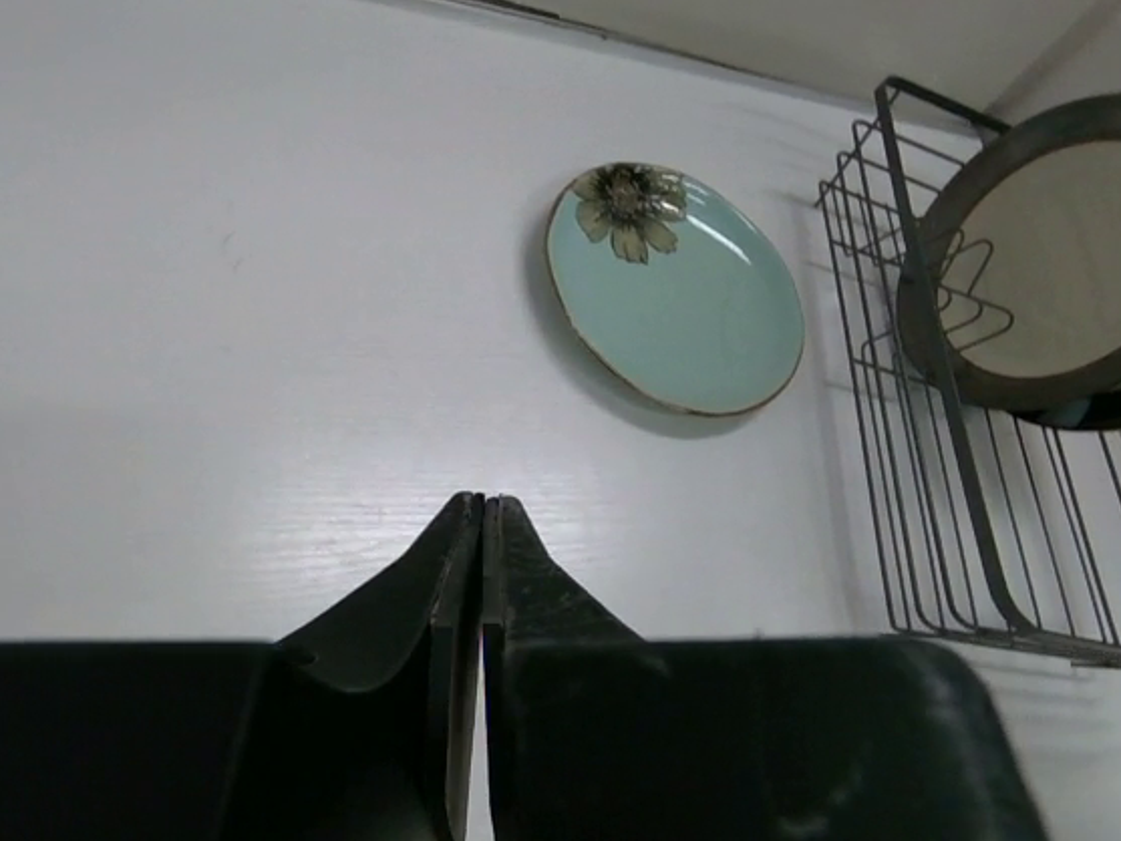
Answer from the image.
Which would take less wrapping paper to cover completely, the pale teal plate located at (675, 288) or the flower located at (630, 200)?
Answer: the flower
Hit the rack located at (1011, 522) from its right side, as seen in the image: would it move toward the picture's middle?
Answer: yes
